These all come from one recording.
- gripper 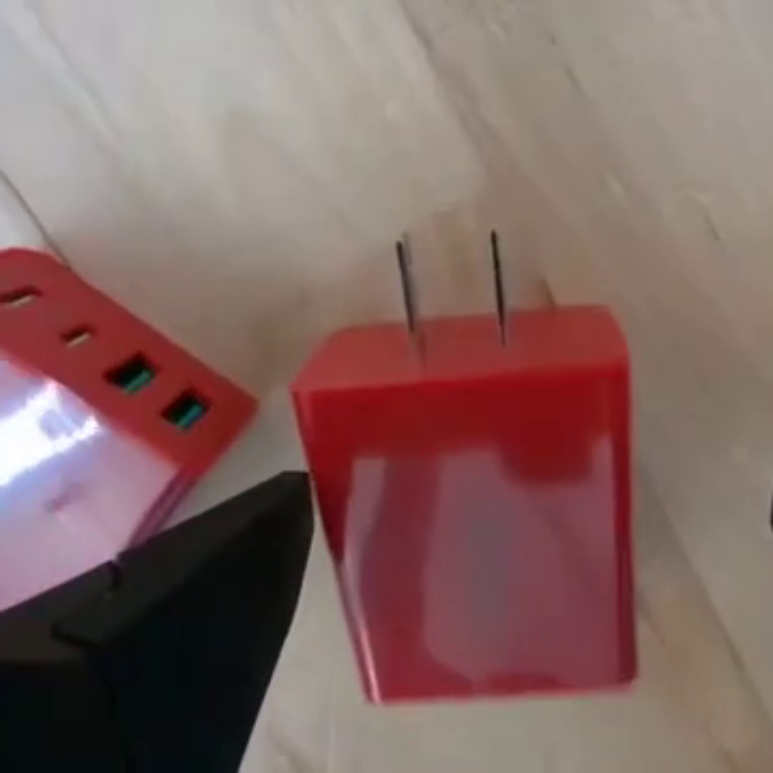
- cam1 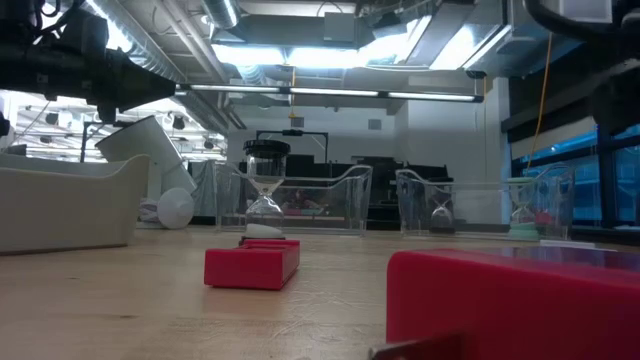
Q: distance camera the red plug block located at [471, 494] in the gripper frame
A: 95 mm.
